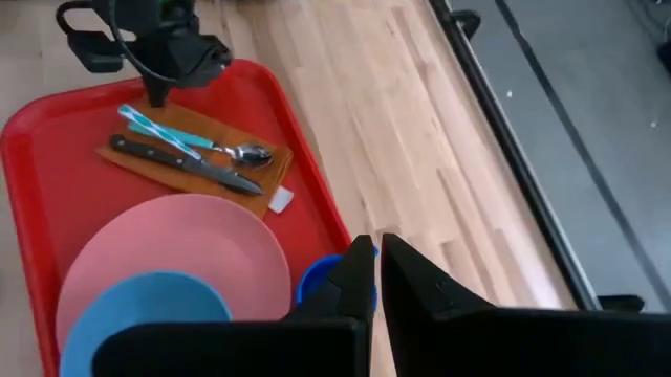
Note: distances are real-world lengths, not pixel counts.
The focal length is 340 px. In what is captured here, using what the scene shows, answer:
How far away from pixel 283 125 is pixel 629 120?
91.78 inches

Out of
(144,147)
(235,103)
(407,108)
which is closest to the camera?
(144,147)

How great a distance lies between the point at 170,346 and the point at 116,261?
0.437 meters

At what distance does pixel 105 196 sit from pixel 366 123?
0.382 m

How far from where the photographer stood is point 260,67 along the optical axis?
540mm

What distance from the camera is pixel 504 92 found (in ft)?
6.093

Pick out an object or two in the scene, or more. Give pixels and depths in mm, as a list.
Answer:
- small white tag (280,199): 471 mm

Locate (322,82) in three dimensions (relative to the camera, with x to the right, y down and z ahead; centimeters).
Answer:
(-3.0, -17.8, 56.9)

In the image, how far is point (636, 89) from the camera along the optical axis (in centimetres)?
210.5

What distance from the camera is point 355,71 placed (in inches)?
23.26

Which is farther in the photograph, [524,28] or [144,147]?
[524,28]

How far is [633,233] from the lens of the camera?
169.0 centimetres

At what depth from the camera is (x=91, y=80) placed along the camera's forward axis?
48.2cm

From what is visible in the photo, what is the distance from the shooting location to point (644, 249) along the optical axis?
5.464ft

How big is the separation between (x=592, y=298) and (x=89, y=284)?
681mm

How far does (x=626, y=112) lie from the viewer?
200.5cm

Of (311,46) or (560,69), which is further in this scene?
(560,69)

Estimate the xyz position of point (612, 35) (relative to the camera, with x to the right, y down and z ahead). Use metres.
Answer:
(1.812, -1.028, 2.250)
